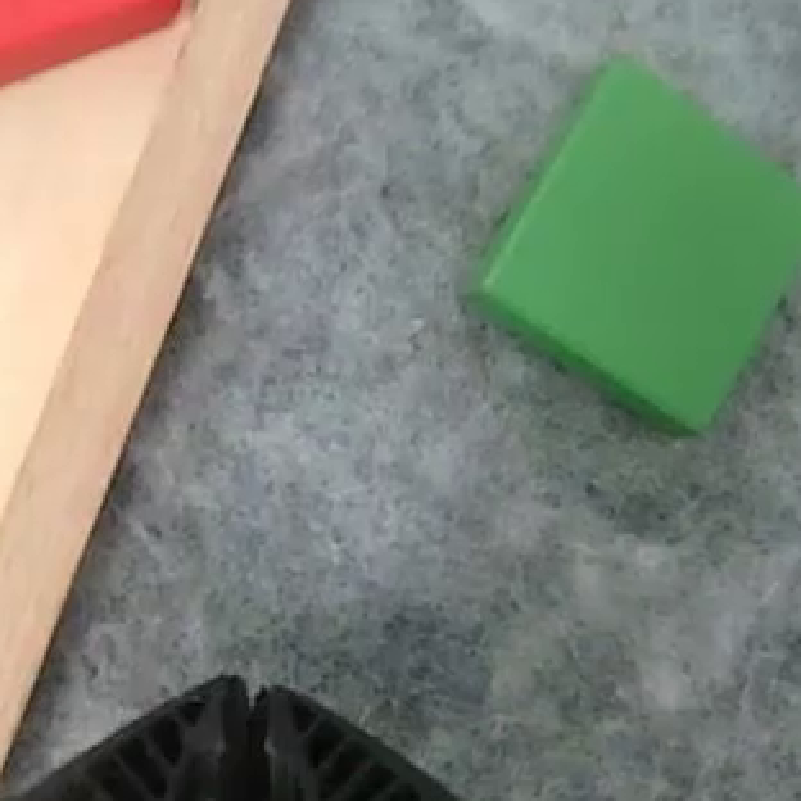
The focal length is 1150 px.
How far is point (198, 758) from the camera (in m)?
0.11
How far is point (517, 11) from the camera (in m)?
0.16
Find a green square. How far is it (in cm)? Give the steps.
Pixel: (655, 245)
Edges: (575, 371), (728, 131)
Span in pixels = sqrt((728 - 575)^2 + (371 - 131)^2) = 285 px
Real span ≈ 3.8 cm
Depth = focal length * real span / span in pixels = 1150 * 3.8 / 285 = 15.3 cm
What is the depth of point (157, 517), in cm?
14.4
